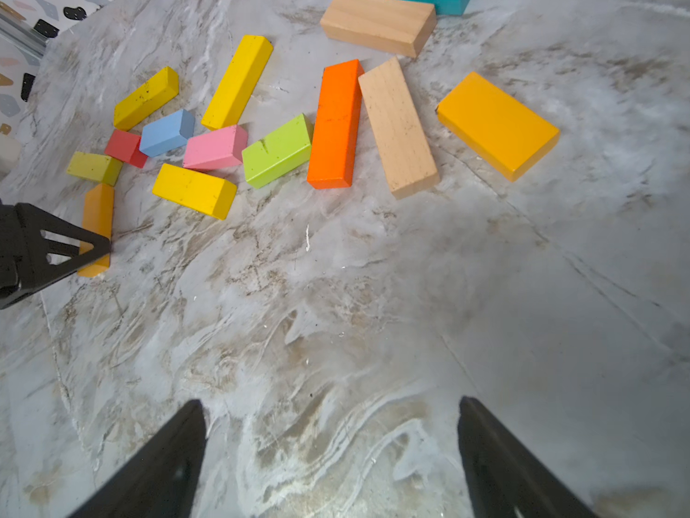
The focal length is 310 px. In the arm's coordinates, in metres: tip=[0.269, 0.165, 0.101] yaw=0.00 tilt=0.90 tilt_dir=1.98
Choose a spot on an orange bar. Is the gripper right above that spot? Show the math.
Orange bar: at (335, 139)
Spot straight below the gripper: (408, 390)
Error right in the picture: about -0.035 m
Error up in the picture: about 0.148 m
Picture right, in the arm's axes = (cos(yaw), sin(yaw)) = (cos(0.00), sin(0.00)) = (1.000, 0.000)
Picture up, in the arm's axes = (-sin(yaw), cos(yaw)) = (0.000, 1.000)
Move = error right * picture right + error up * picture up = -0.035 * (1.000, 0.000) + 0.148 * (0.000, 1.000) = (-0.035, 0.148) m
Goal = tip + move = (0.269, 0.165) + (-0.035, 0.148) = (0.234, 0.313) m
Length of the move = sqrt((-0.035)^2 + 0.148^2) = 0.152 m
Lined up (within 0.02 m)? 0.152 >= 0.02, so no
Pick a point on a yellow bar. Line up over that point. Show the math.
Yellow bar: at (254, 48)
Spot straight below the gripper: (408, 390)
Error right in the picture: about -0.115 m
Error up in the picture: about 0.261 m
Picture right, in the arm's axes = (cos(yaw), sin(yaw)) = (cos(0.00), sin(0.00)) = (1.000, 0.000)
Picture up, in the arm's axes = (-sin(yaw), cos(yaw)) = (0.000, 1.000)
Move = error right * picture right + error up * picture up = -0.115 * (1.000, 0.000) + 0.261 * (0.000, 1.000) = (-0.115, 0.261) m
Goal = tip + move = (0.269, 0.165) + (-0.115, 0.261) = (0.154, 0.426) m
Length of the move = sqrt((-0.115)^2 + 0.261^2) = 0.285 m
Lined up to begin with (within 0.02 m)? 0.285 >= 0.02, so no
